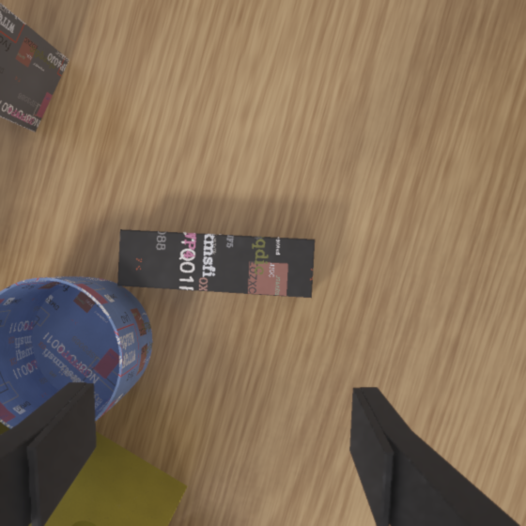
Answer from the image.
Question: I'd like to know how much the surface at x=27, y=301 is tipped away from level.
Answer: 86 deg.

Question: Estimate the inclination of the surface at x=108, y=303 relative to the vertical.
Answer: 1 deg.

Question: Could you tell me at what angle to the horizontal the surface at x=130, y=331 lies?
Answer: 88 deg.

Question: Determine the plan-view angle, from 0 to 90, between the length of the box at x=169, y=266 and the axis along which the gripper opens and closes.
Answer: 2 deg.

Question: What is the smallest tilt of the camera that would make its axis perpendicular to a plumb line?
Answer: 84 deg.

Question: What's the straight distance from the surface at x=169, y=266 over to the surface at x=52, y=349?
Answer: 0.10m.

